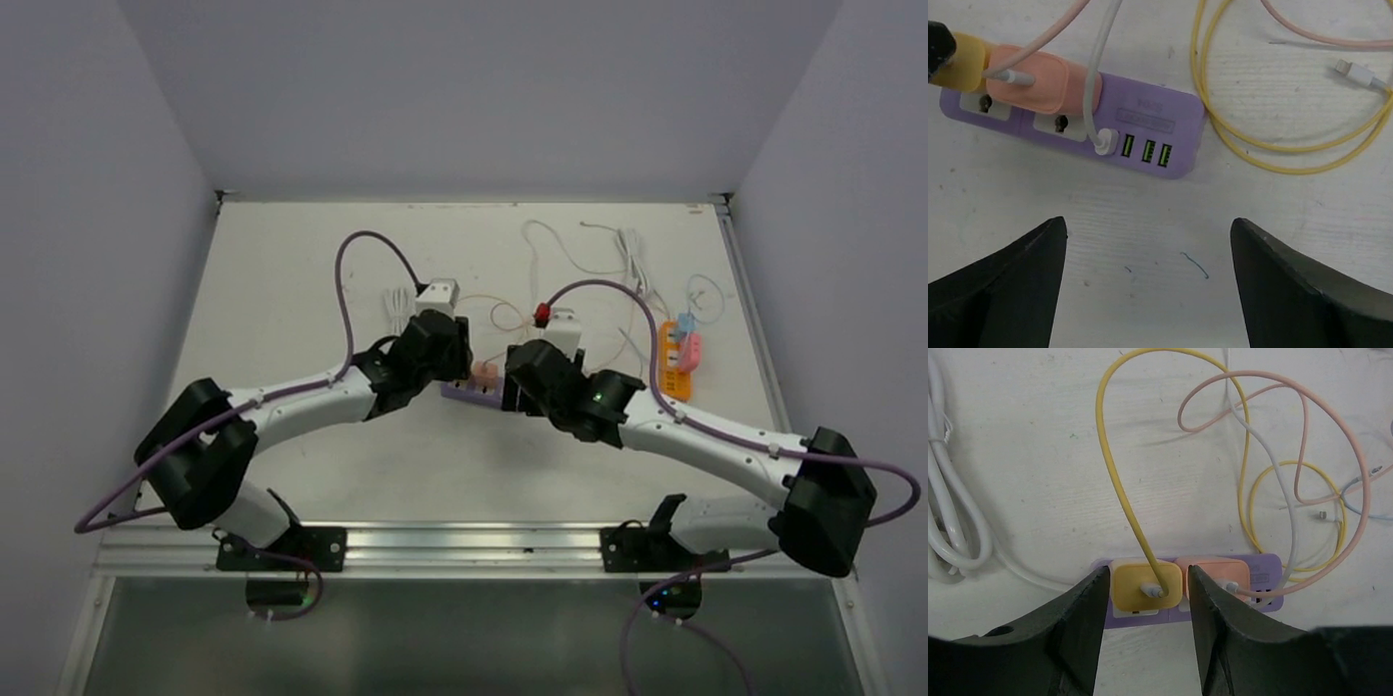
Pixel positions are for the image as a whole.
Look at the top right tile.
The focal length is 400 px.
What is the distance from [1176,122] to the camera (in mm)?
219

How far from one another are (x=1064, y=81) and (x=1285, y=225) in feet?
0.51

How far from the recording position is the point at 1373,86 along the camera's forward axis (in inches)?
9.06

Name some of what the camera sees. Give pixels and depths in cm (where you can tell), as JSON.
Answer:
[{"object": "white cable", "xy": [1103, 142]}, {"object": "purple power strip", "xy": [1153, 123], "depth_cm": 22.1}, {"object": "table", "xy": [1144, 323], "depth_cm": 26.6}, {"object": "pink plug", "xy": [1046, 78], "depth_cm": 18.2}]

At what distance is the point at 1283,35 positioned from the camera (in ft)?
0.78

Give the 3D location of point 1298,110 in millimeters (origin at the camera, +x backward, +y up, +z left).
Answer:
(-239, 37, -81)

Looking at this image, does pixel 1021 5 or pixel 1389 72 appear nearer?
pixel 1389 72

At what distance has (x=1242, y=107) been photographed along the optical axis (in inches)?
9.59

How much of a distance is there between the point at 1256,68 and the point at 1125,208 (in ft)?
0.39

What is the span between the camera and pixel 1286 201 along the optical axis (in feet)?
0.80

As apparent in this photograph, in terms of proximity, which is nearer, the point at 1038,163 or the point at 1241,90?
the point at 1241,90

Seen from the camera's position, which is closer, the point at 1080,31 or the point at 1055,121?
the point at 1055,121

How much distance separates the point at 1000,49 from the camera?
0.616ft

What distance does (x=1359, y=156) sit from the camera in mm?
236

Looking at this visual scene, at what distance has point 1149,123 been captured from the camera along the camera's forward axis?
0.22m

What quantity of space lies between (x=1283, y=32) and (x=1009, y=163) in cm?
19.3

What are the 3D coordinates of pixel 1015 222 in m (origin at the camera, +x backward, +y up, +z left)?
(-0.273, -0.034, 0.100)
